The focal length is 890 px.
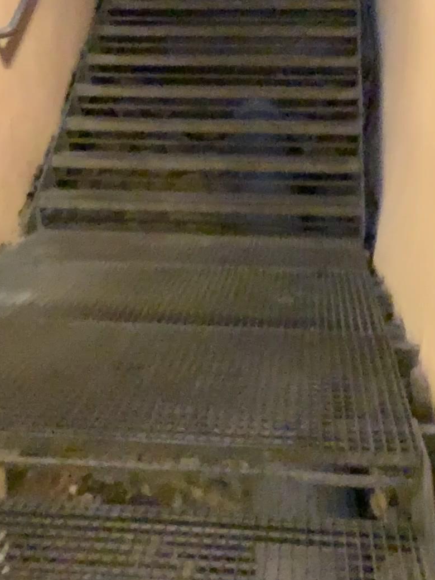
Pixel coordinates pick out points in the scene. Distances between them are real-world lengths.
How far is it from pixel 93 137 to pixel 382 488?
327 centimetres

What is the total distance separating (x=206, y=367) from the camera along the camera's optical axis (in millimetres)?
2455

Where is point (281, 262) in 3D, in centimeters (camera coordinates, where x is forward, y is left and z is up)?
(384, -27, 12)

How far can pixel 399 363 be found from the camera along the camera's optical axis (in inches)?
101

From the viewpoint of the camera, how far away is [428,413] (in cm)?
233

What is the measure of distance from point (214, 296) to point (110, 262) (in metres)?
0.69

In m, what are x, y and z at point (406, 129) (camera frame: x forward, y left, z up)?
(3.62, -0.76, 0.65)

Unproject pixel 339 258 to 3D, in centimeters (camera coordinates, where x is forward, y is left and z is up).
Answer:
(394, -54, 14)

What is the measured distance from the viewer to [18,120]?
441 centimetres

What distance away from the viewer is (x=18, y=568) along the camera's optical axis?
178 centimetres

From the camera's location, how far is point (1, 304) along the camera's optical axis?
10.1ft

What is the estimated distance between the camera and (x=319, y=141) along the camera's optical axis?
4665 mm

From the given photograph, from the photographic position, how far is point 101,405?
7.12 ft

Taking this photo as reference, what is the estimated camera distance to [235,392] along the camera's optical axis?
7.46ft
